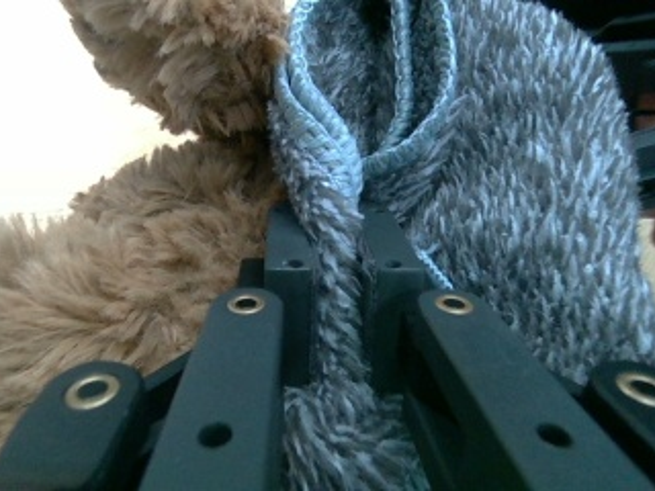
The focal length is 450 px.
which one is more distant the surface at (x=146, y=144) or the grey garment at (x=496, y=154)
The surface at (x=146, y=144).

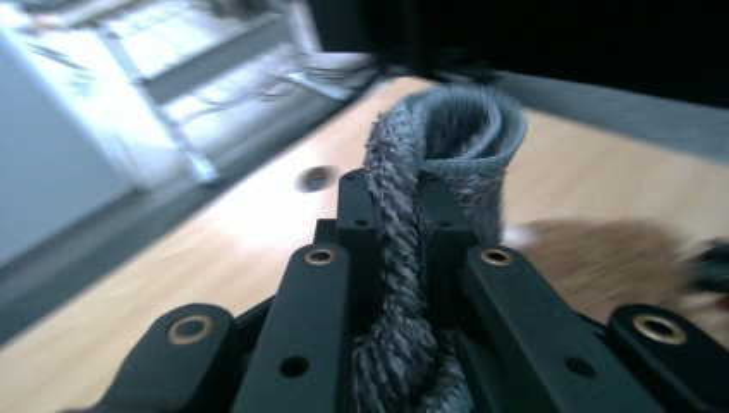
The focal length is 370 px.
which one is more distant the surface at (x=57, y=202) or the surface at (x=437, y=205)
The surface at (x=57, y=202).

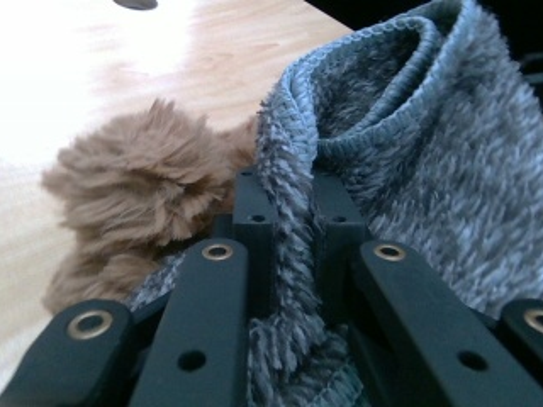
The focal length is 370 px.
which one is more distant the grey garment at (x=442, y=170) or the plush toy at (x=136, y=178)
The plush toy.

